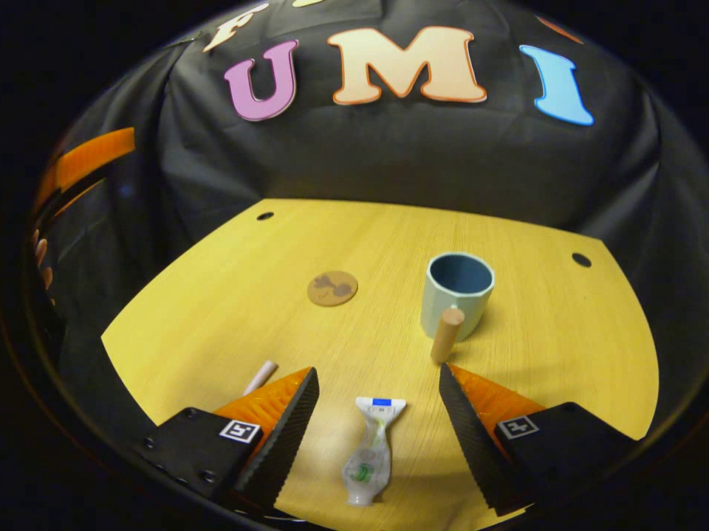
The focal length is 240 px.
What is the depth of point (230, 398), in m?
0.213
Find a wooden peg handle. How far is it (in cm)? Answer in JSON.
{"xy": [453, 316], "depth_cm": 19.8}
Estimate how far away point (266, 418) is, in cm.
7.6
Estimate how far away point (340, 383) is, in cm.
24.6
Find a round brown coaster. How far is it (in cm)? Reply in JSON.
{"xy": [331, 288], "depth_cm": 37.4}
